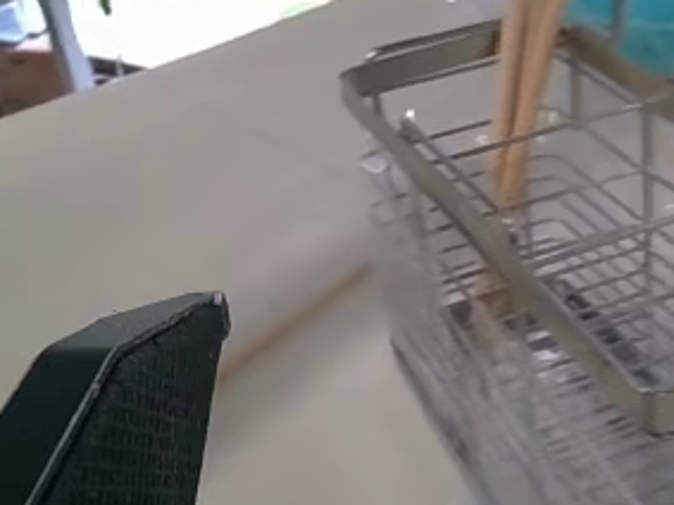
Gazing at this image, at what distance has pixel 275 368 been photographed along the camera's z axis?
1.379 ft

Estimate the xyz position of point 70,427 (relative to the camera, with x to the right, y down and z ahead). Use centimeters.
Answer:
(-1.9, 1.3, 6.9)

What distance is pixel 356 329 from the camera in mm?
434

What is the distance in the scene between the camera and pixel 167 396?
8.7 cm

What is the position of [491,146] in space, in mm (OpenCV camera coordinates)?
(48, -32, 288)

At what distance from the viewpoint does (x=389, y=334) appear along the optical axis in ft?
1.40

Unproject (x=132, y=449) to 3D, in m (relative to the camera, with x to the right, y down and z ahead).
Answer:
(-0.016, 0.016, 0.077)

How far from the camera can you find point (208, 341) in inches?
3.98

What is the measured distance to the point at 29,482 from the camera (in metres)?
0.06

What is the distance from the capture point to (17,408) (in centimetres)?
7.3

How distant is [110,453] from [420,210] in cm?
22.3

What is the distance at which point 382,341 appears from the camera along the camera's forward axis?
42.3 centimetres

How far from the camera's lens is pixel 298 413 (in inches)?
15.36

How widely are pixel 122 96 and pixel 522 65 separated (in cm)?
50.0

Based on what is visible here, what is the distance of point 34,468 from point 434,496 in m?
0.29
